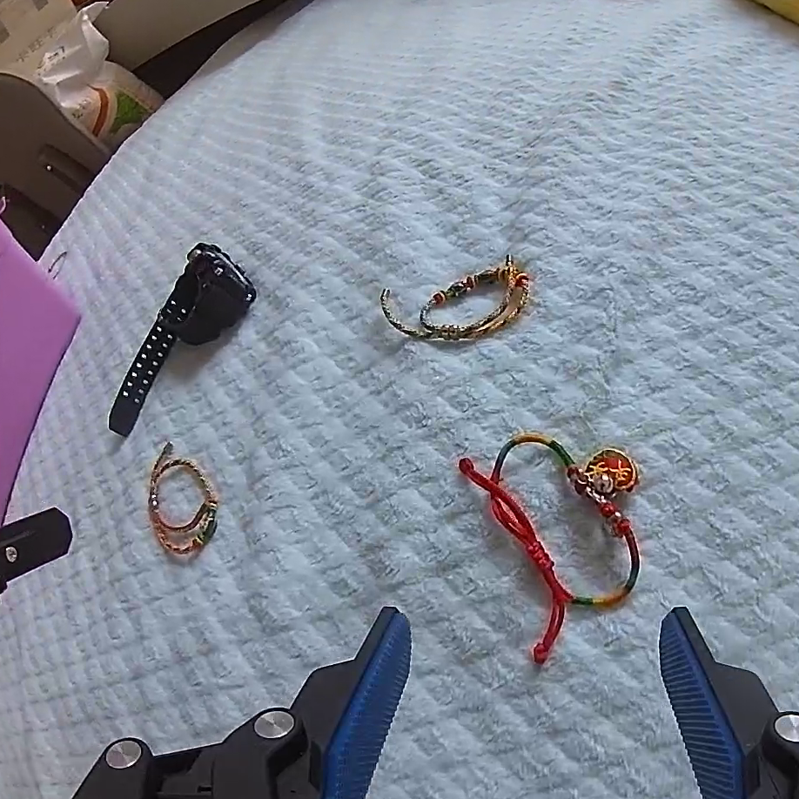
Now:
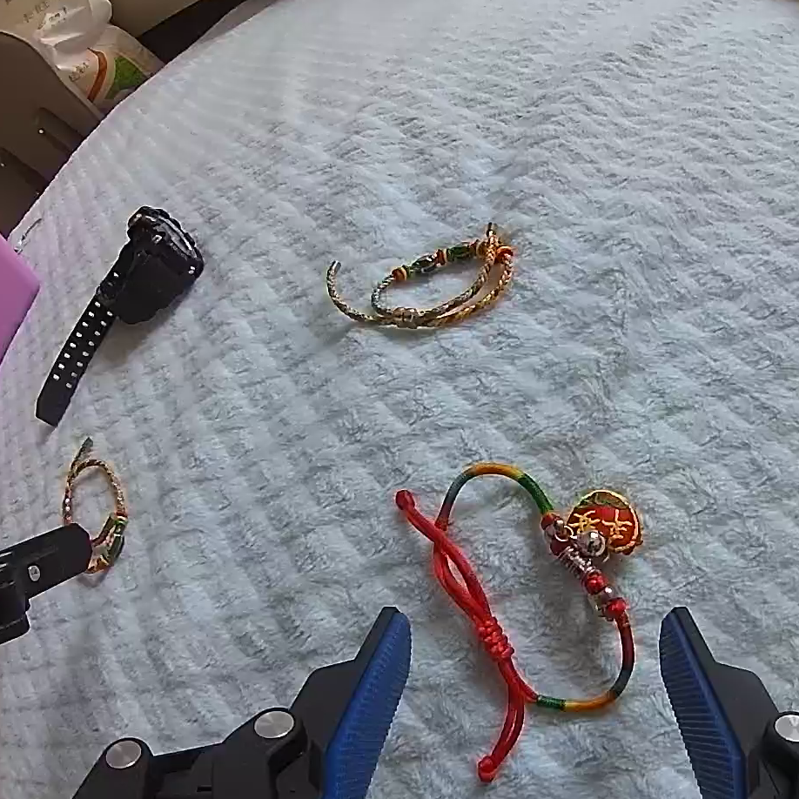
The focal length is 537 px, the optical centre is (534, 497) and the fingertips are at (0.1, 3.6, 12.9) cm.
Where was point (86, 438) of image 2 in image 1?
[166, 443]
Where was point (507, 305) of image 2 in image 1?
[527, 319]
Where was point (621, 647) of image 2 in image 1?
[630, 556]
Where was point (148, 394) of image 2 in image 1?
[224, 402]
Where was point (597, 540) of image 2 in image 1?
[607, 481]
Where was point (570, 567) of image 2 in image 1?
[590, 502]
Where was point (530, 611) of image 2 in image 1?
[563, 537]
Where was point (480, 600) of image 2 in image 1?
[528, 528]
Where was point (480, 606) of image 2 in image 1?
[528, 532]
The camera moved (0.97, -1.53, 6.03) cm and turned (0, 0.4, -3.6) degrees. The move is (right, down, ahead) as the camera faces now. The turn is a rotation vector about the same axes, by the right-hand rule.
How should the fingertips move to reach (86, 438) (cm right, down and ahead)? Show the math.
Match in image 1: (166, 443)
Lens distortion: too large to triangulate
Depth by eye ≈ 20.0 cm
Right of the camera ≈ -22.8 cm
Down from the camera ≈ -3.0 cm
Offset = (right, down, depth) - fingertips = (-22.8, -3.0, 20.0) - (0.1, 3.6, 12.9) = (-22.9, -6.6, 7.1) cm
Is that point where the fingertips would close? no
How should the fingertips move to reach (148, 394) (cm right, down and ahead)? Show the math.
Match in image 1: (224, 402)
Lens distortion: too large to triangulate
Depth by eye ≈ 20.2 cm
Right of the camera ≈ -18.3 cm
Down from the camera ≈ -4.9 cm
Offset = (right, down, depth) - fingertips = (-18.3, -4.9, 20.2) - (0.1, 3.6, 12.9) = (-18.4, -8.5, 7.3) cm
Is that point where the fingertips would close? no
